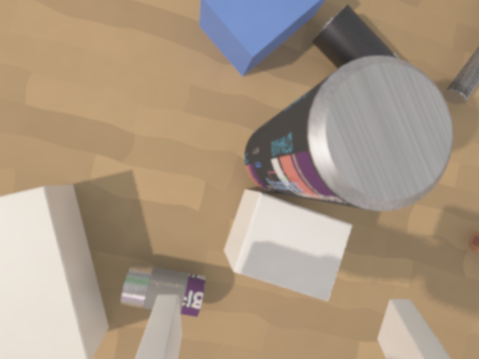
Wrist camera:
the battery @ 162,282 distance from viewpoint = 7.9 in
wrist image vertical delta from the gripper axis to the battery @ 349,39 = up: 3.9 in
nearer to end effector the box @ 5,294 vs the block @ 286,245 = the block
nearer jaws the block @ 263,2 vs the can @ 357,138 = the can
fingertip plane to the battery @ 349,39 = 5.5 in
